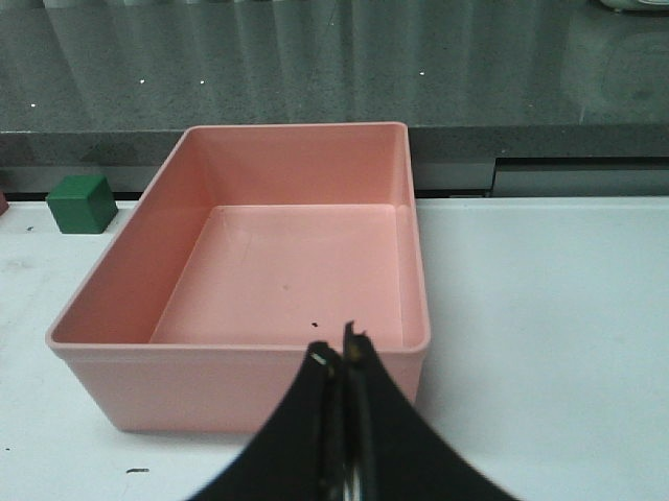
Question: what depth is the spot at pixel (113, 421) at
Answer: 0.372 metres.

Question: Which is closer: the spot at pixel (614, 461), the spot at pixel (252, 102)?
Answer: The spot at pixel (614, 461).

Question: Checking: how far is the spot at pixel (470, 142) from my camera right now?
Answer: 0.563 metres.

Question: Which object, the spot at pixel (268, 400) or the spot at pixel (72, 401), has more distance to the camera?
Answer: The spot at pixel (72, 401).

Question: Say the depth of the spot at pixel (184, 333).
Answer: 0.452 metres.

Question: The spot at pixel (113, 421) to the spot at pixel (614, 461), how far?
Answer: 0.347 metres.

